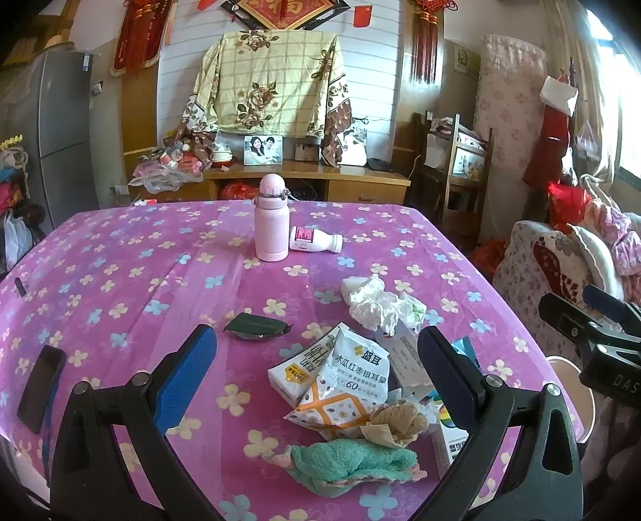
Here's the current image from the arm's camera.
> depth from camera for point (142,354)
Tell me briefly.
The camera's distance to point (142,354) comes out to 0.9 ft.
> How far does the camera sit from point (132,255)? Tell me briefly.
The depth of point (132,255) is 1.5 ft.
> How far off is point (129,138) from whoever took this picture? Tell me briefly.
The depth of point (129,138) is 4.2 ft.
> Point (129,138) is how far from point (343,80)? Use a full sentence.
The real-world distance between point (343,80) and point (129,138) is approximately 5.2 ft.
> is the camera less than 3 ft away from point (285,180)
No
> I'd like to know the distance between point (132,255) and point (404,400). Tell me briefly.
Point (132,255) and point (404,400) are 2.0 ft apart.
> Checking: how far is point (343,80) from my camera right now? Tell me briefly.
Point (343,80) lies at roughly 4.0 ft from the camera.
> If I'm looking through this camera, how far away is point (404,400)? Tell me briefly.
Measured from the camera, point (404,400) is 0.7 ft away.
